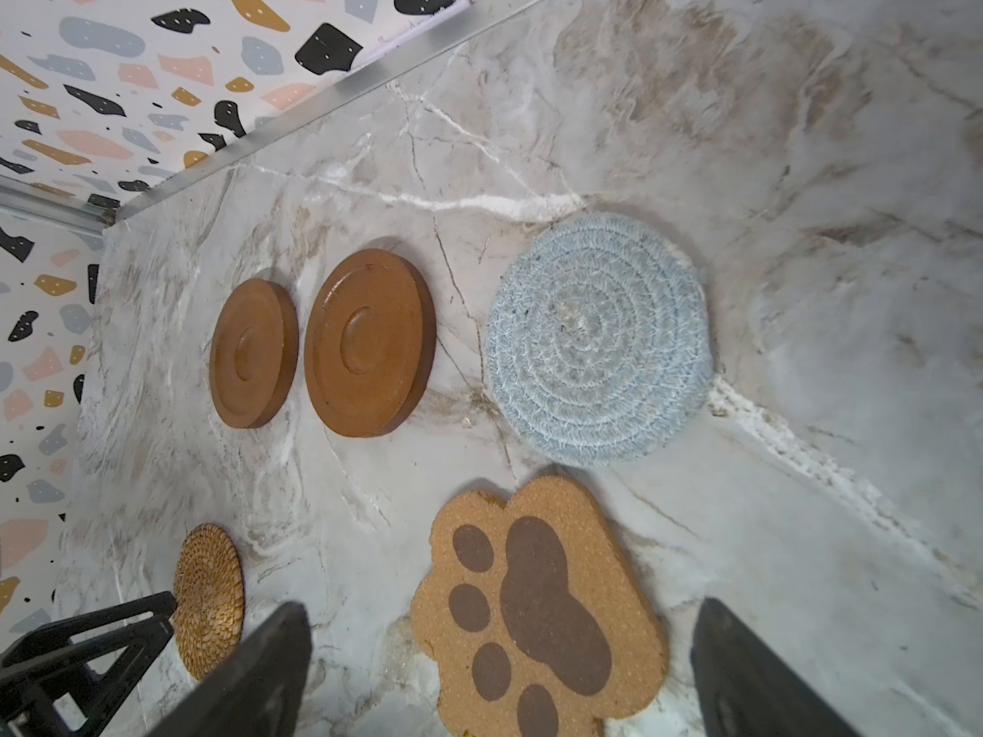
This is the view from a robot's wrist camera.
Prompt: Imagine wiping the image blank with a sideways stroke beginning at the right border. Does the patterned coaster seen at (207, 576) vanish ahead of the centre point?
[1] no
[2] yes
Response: 1

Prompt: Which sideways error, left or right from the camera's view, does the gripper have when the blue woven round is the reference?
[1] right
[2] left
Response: 2

